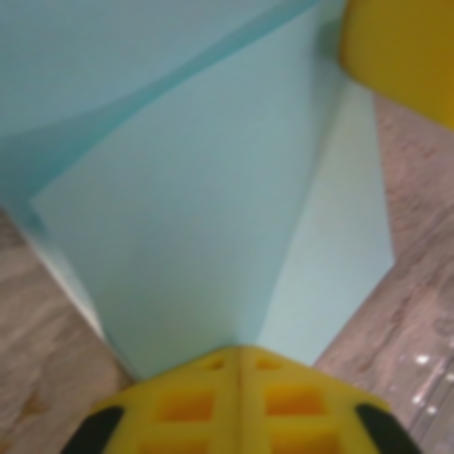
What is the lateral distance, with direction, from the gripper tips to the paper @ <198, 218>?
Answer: Close to 0.3 inches to the left.
